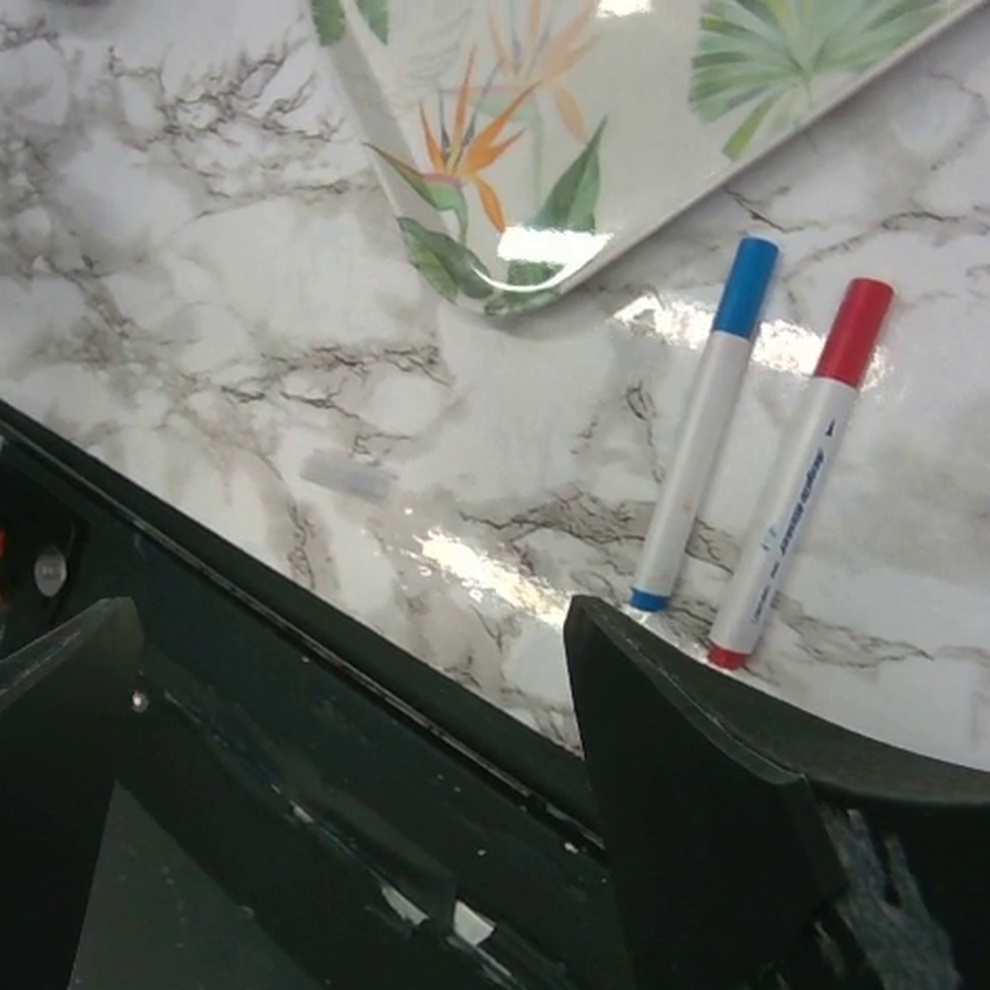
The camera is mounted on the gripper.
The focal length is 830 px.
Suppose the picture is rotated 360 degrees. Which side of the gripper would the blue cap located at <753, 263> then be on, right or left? right
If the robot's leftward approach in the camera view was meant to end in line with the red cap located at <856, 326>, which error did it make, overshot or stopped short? overshot
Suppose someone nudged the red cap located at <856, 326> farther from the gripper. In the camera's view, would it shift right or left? right
